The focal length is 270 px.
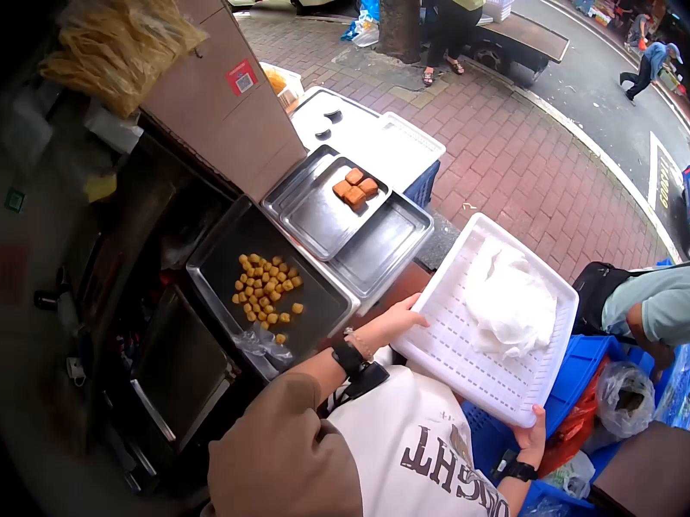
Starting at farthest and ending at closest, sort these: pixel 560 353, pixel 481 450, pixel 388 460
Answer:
pixel 481 450 > pixel 560 353 > pixel 388 460

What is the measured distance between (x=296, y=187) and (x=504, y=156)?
156.2 centimetres

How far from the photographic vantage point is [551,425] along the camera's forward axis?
477 mm

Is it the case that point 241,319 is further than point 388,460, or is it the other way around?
point 241,319

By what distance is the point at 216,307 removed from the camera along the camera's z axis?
921mm

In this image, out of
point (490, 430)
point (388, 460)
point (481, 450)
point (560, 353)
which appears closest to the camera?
point (388, 460)

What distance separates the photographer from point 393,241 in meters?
0.975

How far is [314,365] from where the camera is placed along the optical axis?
373 millimetres

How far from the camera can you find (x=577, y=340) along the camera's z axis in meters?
0.634

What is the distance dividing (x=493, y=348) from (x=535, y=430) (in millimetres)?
209

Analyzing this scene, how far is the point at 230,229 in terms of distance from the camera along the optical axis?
970 millimetres

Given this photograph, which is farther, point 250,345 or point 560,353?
point 250,345

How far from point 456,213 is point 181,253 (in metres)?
1.552

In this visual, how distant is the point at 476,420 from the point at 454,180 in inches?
56.84

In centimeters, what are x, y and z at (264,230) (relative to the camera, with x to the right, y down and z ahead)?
(-29.8, -10.4, 95.0)

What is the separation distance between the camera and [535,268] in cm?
51.0

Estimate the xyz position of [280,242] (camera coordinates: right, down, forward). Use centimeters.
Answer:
(-23.3, -6.0, 94.3)

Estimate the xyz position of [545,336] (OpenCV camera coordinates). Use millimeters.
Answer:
(437, 171, 440)

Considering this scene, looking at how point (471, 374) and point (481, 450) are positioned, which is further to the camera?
point (481, 450)

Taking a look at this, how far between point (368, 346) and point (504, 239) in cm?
39.9

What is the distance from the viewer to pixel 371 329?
393mm

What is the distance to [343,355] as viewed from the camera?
379mm

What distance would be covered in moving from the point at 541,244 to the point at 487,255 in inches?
54.25
